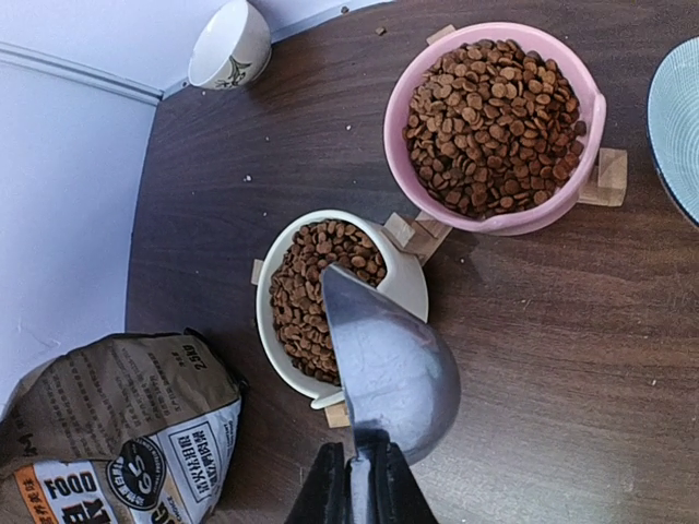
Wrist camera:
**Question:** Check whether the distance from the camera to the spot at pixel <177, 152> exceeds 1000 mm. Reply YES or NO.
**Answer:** NO

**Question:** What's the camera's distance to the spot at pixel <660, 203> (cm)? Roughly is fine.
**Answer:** 17 cm

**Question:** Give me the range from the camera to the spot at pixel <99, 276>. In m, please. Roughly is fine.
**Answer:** 0.58 m

